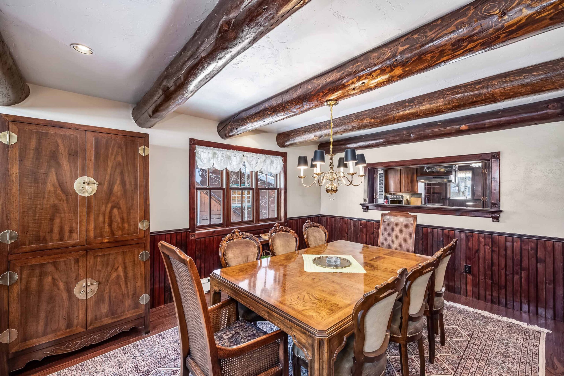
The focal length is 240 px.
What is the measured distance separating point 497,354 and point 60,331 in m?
3.93

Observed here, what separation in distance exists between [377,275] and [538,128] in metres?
2.91

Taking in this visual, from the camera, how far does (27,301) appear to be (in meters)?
2.02

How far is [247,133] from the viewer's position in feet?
13.6

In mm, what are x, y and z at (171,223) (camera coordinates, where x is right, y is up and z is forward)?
(-1507, -480, 3334)

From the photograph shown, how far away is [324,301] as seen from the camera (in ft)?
5.28

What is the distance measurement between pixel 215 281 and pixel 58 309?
1406mm

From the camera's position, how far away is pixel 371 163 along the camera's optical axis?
455cm

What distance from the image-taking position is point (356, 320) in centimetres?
123

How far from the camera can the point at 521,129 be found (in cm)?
312

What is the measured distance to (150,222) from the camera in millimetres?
3156

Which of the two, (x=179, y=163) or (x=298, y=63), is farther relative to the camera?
(x=179, y=163)

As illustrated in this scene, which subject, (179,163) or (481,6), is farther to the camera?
(179,163)

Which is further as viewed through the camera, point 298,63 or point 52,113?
point 52,113

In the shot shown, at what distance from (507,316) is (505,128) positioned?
236cm

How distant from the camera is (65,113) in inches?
102

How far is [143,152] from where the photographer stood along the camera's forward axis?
8.47ft

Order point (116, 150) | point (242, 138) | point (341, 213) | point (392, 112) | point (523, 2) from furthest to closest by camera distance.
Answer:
point (341, 213)
point (242, 138)
point (392, 112)
point (116, 150)
point (523, 2)

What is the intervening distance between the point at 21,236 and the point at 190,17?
2201mm

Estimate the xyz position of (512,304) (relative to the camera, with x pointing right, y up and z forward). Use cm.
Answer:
(301, -152, 317)

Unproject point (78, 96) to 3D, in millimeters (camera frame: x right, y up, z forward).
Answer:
(-2222, 1004, 2662)

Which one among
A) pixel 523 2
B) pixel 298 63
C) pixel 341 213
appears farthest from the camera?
pixel 341 213

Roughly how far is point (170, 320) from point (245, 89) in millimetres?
2760
